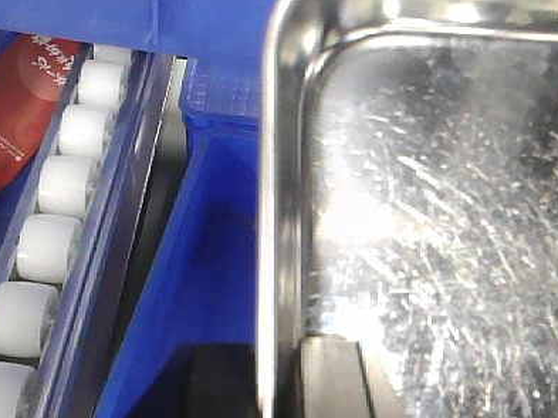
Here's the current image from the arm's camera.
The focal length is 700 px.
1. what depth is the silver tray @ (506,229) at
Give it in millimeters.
169 mm
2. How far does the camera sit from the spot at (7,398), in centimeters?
26.6 cm
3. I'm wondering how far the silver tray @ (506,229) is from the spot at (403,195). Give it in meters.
0.026 m
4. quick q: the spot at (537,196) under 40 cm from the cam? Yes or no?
Yes
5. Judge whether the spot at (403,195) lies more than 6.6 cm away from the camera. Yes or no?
Yes
